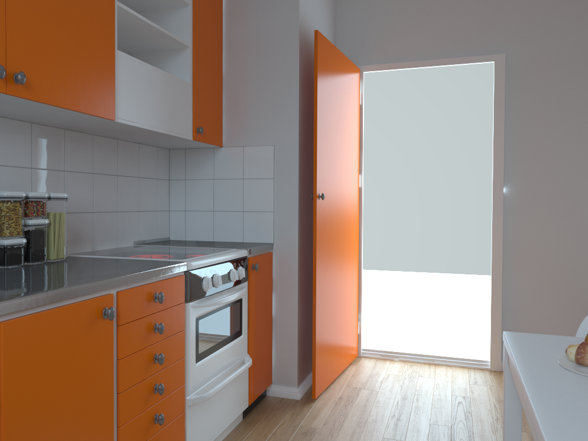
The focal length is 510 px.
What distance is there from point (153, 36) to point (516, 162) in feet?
7.74

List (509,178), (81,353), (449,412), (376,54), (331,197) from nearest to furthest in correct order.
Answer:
1. (81,353)
2. (449,412)
3. (331,197)
4. (509,178)
5. (376,54)

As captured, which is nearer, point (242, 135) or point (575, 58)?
point (242, 135)

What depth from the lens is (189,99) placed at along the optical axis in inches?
102

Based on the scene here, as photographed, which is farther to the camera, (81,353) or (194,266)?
(194,266)

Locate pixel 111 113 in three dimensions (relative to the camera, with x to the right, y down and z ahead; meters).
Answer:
(-0.65, -0.40, 1.99)

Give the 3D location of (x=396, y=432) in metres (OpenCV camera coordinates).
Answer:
(0.56, 1.04, 2.42)

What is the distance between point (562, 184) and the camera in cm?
321

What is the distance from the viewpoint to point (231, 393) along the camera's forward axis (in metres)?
2.34

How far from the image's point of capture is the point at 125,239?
2675 mm

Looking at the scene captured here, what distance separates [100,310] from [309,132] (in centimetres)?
186

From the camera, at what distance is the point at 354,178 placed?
3.44m

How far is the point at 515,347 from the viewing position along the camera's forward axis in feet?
3.71

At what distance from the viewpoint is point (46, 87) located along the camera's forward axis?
5.49ft

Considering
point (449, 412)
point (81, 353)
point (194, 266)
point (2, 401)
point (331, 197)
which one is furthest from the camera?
point (331, 197)

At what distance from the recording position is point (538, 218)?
3.25 meters

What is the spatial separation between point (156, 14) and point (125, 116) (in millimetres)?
849

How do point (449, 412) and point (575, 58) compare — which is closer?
point (449, 412)

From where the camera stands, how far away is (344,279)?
3274mm

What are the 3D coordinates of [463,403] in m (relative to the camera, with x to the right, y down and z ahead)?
(1.00, 1.03, 2.77)

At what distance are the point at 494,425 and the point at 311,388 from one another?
3.28 feet

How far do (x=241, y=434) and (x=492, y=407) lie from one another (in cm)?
136

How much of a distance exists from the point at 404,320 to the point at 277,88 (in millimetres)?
7588
